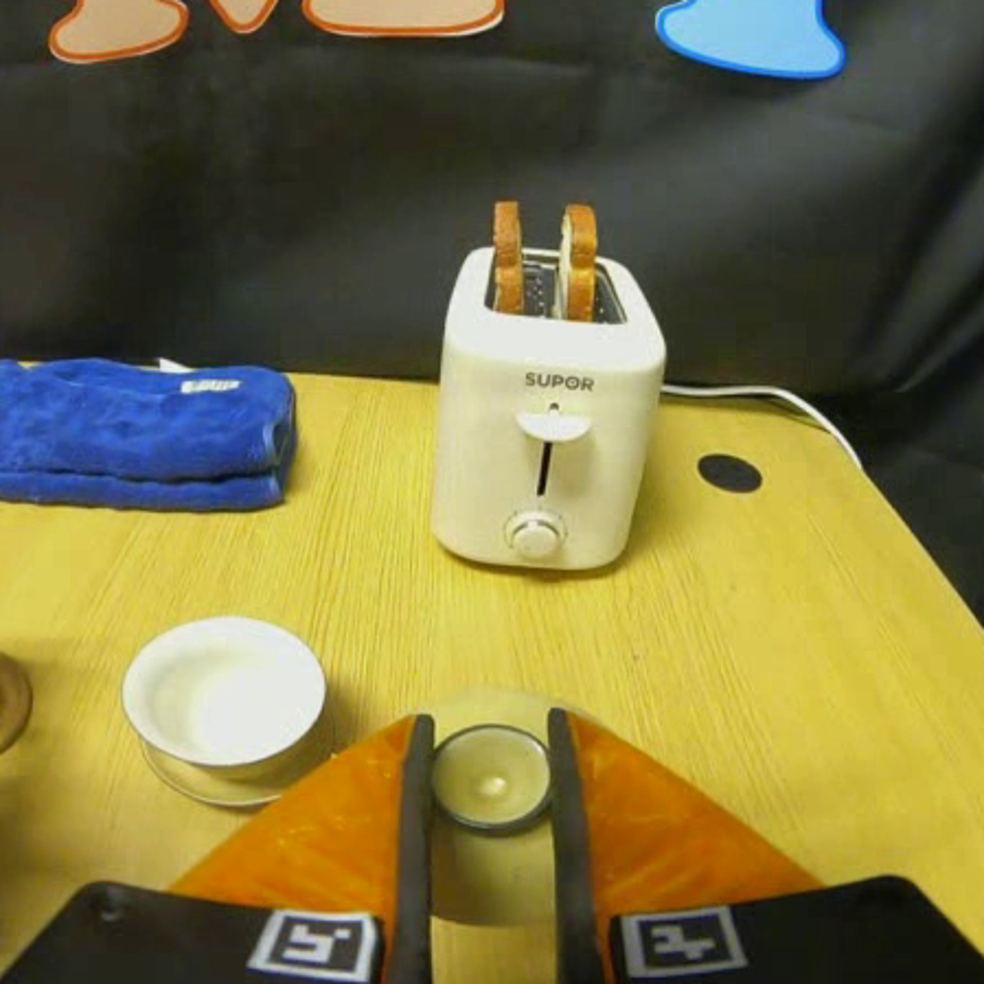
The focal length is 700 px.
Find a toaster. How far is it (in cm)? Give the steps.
Pixel: (553, 380)
Endpoints: (439, 400), (651, 420)
Span in pixels = √((651 − 439)² + (420 − 400)²) = 213 px
True span ≈ 11.7 cm
Distance from the camera = focal length × true span ÷ span in pixels = 700 × 11.7 ÷ 213 = 38.5 cm
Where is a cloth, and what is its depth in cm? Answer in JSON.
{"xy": [97, 435], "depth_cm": 47.4}
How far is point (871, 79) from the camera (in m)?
0.47
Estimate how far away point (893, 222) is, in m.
0.53
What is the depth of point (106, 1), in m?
0.41
